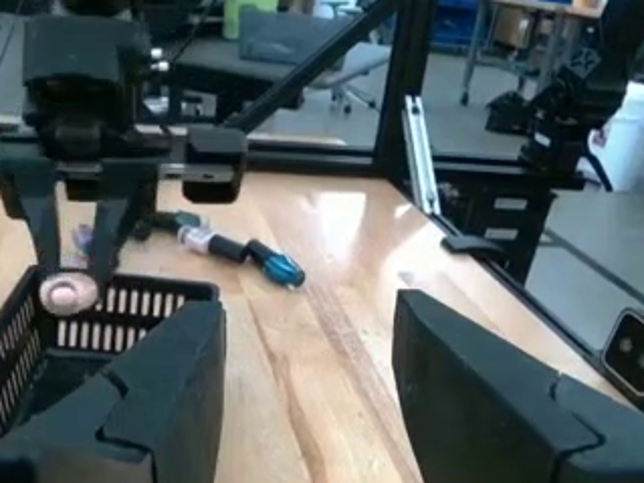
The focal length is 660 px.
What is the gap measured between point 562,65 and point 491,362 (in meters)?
0.872

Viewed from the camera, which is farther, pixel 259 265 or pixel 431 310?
pixel 259 265

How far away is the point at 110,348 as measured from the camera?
0.405 metres

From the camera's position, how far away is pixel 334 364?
0.439 metres

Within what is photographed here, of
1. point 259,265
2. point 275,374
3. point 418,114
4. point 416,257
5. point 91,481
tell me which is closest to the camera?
point 91,481

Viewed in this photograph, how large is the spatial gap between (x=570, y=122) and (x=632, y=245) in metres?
2.412

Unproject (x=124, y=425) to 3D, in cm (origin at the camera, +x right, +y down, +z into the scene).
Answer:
(-1.9, 1.8, 6.2)

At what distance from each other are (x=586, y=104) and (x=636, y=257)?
227.5cm

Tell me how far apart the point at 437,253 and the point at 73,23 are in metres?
0.423

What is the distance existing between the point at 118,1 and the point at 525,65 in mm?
4800

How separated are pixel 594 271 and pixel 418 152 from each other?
87.00 inches

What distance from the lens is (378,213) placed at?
2.334ft

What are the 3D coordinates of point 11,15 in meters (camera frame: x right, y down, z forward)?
(-0.615, -0.446, 1.203)

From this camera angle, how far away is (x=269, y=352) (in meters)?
0.437

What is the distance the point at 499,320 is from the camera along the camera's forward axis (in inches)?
21.19

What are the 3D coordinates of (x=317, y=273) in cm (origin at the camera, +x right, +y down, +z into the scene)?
(-0.5, 2.7, 55.8)

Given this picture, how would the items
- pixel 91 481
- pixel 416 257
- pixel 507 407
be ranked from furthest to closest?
1. pixel 416 257
2. pixel 507 407
3. pixel 91 481

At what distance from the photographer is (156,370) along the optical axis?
74 millimetres

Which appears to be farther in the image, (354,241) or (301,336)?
(354,241)

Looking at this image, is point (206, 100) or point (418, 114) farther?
point (206, 100)

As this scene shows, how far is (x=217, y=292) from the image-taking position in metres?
0.401

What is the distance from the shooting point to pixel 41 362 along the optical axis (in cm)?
38.3

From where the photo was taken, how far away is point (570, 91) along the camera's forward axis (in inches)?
33.80
